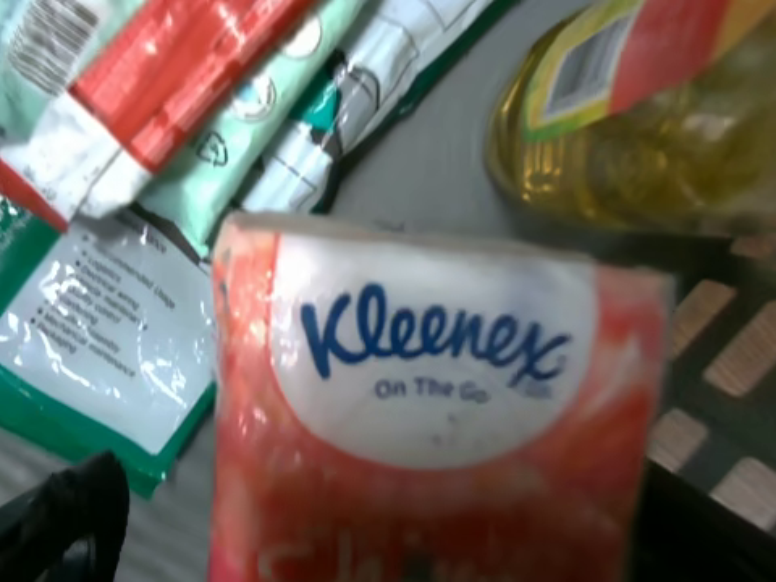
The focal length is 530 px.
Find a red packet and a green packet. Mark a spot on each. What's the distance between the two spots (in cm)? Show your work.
Red packet: at (115, 126), depth ≈ 12.5 cm
Green packet: at (8, 49), depth ≈ 12.7 cm
Offset across the image ≈ 3.4 cm
Depth offset = 12.7 - 12.5 = 0.2 cm
Straight-line distance = √(offset across the image² + depth offset²) = √(3.4² + 0.2²) = 3.4 cm
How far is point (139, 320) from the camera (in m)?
0.154
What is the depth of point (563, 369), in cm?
6.0
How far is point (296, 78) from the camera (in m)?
0.130
